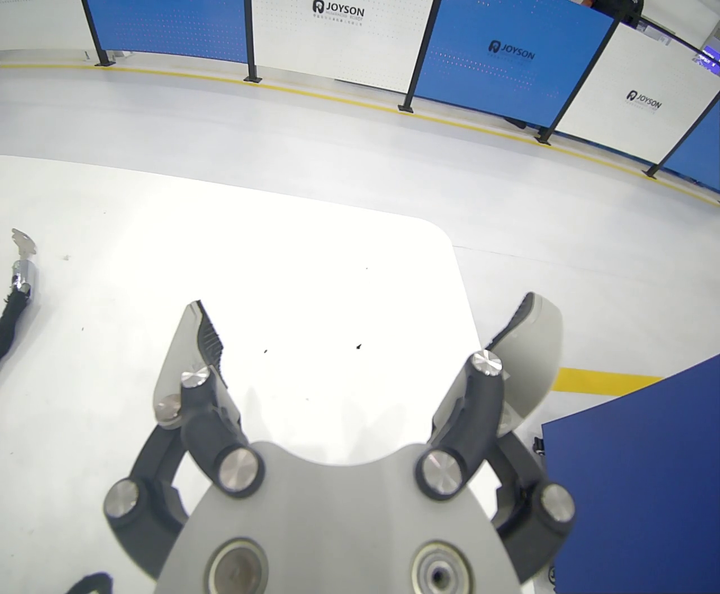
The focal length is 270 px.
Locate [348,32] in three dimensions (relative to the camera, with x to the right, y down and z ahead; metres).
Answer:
(0.034, -2.054, 2.100)

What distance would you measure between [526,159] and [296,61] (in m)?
2.190

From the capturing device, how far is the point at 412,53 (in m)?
2.171

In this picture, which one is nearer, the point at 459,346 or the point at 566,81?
the point at 459,346

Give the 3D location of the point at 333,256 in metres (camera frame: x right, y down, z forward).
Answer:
(-0.016, -0.037, 0.353)

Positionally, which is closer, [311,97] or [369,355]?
[369,355]

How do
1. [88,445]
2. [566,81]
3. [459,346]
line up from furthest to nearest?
[566,81] > [459,346] > [88,445]

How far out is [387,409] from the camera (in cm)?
24.1

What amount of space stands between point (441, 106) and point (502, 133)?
673mm

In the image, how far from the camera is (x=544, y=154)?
2.431 metres

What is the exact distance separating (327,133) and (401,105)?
1007 mm

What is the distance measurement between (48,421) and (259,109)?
2.418 m

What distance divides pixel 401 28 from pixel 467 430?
9.540ft

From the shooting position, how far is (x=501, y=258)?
1409 mm

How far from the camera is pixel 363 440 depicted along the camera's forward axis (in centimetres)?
22.3

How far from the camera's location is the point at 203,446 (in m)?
0.066

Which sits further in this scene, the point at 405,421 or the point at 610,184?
the point at 610,184

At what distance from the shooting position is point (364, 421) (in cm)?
23.2

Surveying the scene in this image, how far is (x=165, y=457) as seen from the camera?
7.2 cm

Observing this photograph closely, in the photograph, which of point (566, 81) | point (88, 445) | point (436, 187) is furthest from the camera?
point (566, 81)

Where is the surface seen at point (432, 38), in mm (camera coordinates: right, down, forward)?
(715, -2005, 2076)

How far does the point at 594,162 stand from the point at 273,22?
3285 mm

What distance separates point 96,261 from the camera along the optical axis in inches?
11.57
